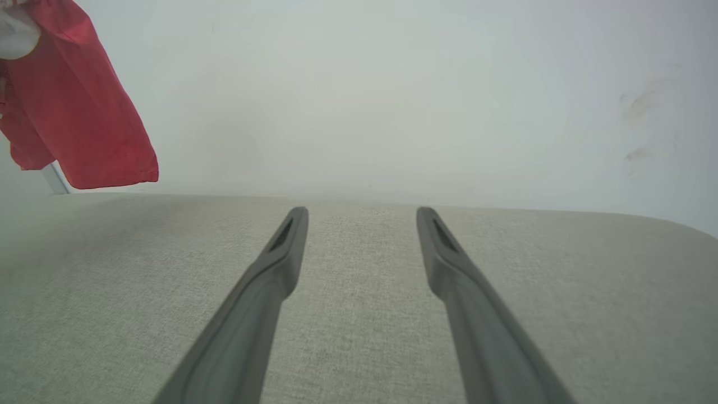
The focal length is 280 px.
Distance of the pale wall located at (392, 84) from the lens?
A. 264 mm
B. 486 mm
B.

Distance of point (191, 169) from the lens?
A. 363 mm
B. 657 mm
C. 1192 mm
B.

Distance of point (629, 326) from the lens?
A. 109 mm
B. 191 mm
B.

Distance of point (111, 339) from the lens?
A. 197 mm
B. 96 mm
A.

